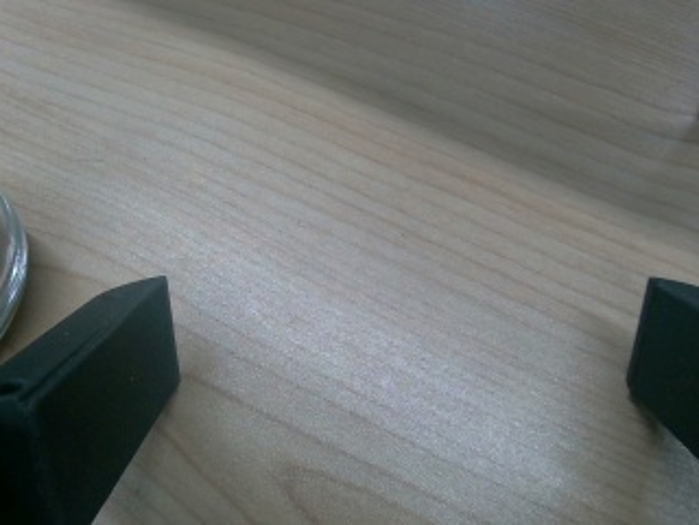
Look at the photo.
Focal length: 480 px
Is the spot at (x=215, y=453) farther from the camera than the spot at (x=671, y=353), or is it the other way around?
spot at (x=215, y=453)
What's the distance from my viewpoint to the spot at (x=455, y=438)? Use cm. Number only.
11.0
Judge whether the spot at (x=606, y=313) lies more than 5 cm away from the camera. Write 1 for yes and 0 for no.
1
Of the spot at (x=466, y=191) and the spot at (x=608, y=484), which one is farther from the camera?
spot at (x=466, y=191)
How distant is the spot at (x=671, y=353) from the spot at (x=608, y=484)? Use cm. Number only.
4.2
